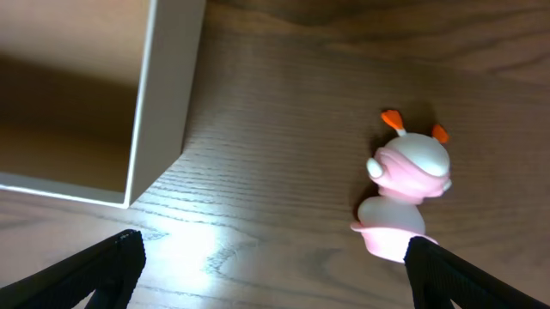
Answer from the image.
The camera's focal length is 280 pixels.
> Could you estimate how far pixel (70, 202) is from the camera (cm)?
24.1 centimeters
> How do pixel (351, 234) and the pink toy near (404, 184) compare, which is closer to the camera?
The pink toy near (404, 184)
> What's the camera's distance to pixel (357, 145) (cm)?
24.7 centimeters
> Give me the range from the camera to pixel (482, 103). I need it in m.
0.246 meters
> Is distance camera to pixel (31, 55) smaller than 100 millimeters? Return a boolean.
False
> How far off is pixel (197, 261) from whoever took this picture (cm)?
26.3 centimeters
